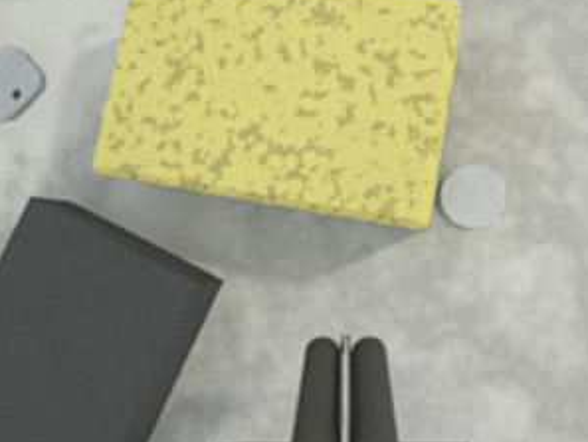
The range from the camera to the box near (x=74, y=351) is 20cm.
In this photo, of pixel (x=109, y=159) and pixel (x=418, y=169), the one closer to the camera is pixel (x=418, y=169).
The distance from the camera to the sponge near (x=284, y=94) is 17cm.
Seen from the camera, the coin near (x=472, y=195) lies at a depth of 19cm.
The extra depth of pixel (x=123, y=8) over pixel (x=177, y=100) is 5cm.
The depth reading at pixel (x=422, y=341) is 19cm.
